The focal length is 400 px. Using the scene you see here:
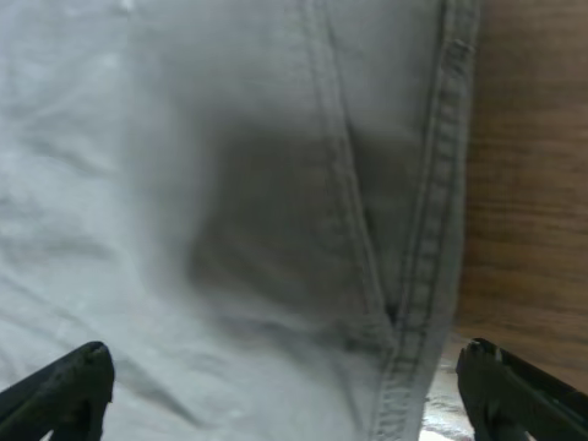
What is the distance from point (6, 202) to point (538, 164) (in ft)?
0.678

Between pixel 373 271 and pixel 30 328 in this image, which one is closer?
pixel 373 271

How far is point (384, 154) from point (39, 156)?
0.446 feet

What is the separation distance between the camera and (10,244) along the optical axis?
164mm

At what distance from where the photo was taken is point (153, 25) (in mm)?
141

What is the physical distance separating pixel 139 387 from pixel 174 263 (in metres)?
0.052

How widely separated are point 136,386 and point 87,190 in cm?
7.7

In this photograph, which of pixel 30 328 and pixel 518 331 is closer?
pixel 518 331

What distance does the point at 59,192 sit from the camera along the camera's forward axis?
0.510ft

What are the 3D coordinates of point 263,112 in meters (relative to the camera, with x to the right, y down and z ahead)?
(-0.010, -0.035, 0.128)

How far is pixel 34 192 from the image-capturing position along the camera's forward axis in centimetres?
16.0

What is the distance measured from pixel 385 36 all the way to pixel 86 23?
0.116 metres

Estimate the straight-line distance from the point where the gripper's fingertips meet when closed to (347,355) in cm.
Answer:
3.8

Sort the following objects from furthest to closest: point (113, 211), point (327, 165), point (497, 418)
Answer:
point (113, 211), point (327, 165), point (497, 418)

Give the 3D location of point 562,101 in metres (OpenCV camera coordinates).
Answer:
(0.089, -0.040, 0.133)

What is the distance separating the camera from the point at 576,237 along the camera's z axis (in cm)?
12.9

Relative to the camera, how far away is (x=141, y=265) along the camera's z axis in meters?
0.144

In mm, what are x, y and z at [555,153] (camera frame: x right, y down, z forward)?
(87, -22, 132)

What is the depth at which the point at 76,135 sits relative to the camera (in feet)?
0.499

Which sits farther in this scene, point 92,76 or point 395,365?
point 92,76

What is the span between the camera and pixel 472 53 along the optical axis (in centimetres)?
12.3

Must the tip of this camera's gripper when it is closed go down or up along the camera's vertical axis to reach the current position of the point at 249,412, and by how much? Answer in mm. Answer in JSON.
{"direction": "down", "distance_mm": 33}

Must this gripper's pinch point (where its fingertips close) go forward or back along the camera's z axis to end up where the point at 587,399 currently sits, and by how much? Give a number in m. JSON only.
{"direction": "back", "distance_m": 0.030}

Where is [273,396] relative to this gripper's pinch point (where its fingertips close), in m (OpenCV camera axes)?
(-0.004, 0.026, 0.040)

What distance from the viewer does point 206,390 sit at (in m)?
0.142

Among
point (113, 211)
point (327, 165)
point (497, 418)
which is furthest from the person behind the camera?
point (113, 211)
